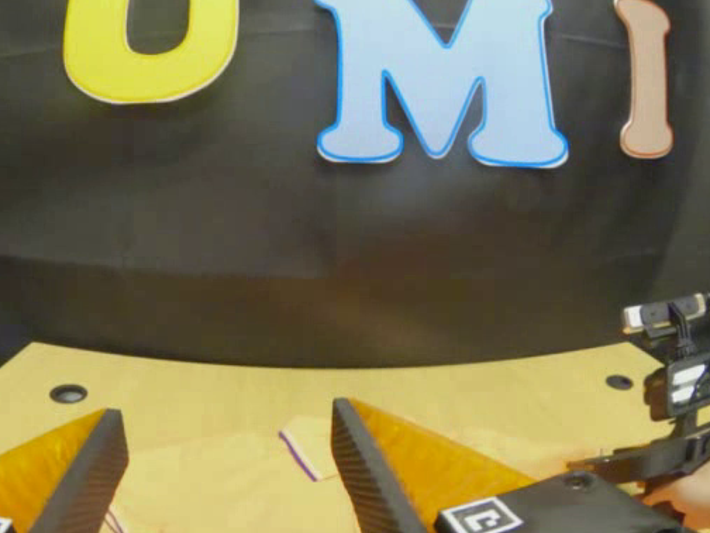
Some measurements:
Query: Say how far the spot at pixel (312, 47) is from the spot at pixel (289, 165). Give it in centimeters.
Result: 21.9
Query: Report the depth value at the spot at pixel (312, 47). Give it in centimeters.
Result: 62.6
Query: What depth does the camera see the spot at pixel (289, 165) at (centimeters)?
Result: 66.9
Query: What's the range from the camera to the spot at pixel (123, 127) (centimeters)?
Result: 61.6
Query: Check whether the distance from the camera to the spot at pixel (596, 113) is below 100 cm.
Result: yes
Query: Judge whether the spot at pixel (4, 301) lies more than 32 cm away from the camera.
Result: yes
